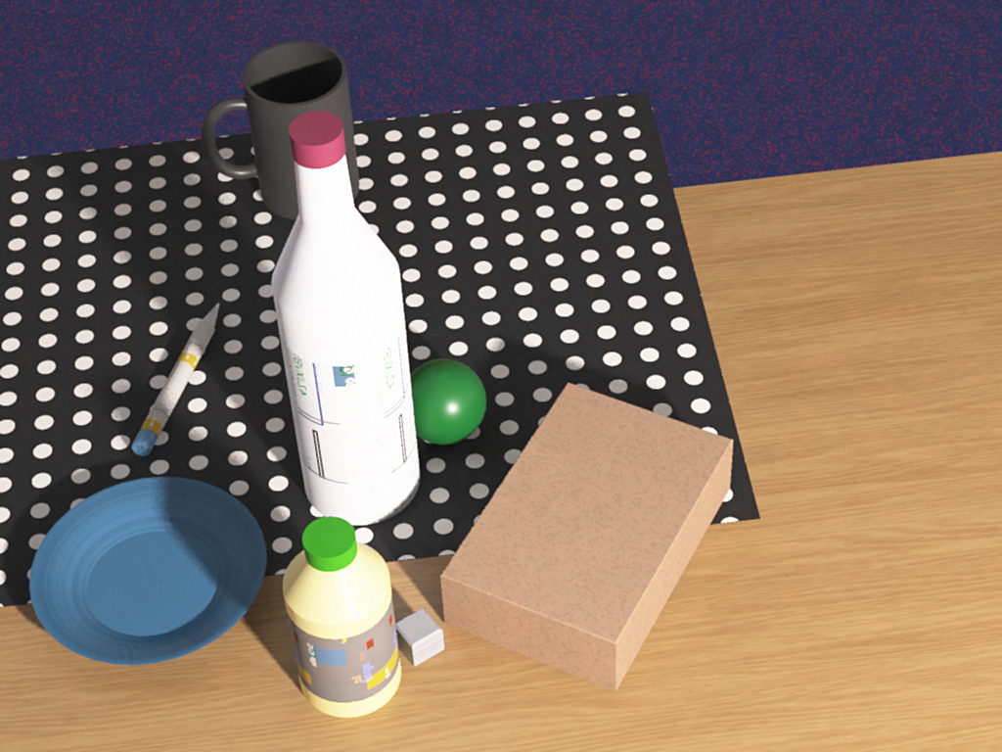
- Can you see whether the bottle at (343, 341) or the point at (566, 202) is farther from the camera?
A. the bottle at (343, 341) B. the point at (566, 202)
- B. the point at (566, 202)
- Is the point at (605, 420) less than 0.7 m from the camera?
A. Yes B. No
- B. No
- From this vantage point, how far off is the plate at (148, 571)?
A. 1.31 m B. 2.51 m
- A. 1.31 m
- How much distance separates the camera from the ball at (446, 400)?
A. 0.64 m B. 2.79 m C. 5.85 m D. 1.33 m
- D. 1.33 m
